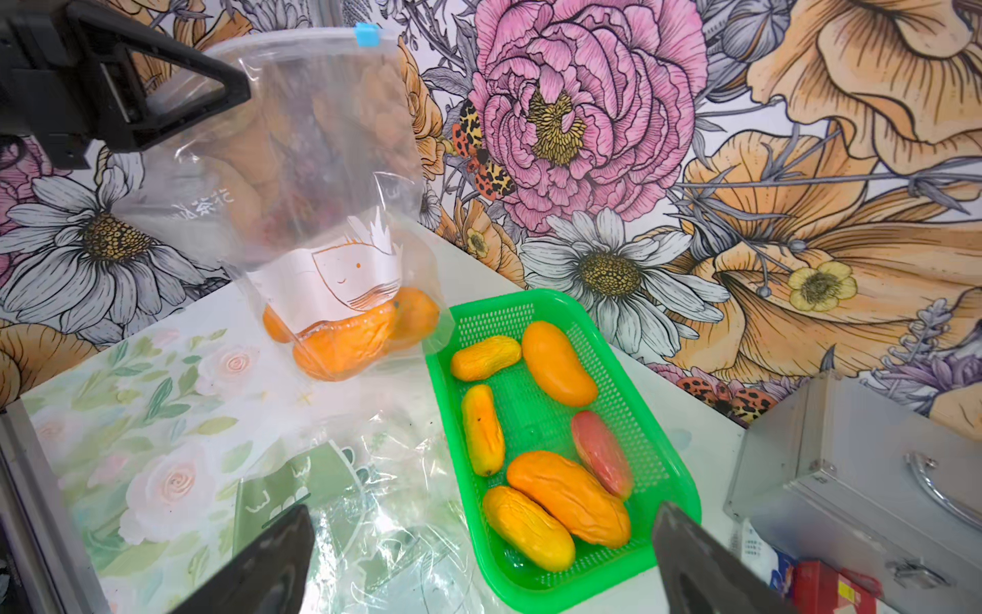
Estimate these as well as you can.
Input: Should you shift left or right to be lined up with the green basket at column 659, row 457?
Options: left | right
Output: right
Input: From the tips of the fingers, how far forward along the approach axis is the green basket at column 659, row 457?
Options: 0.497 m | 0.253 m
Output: 0.253 m
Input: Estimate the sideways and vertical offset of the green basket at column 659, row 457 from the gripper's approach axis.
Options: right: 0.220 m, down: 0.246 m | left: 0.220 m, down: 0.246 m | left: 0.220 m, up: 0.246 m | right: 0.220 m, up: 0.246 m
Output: right: 0.220 m, down: 0.246 m
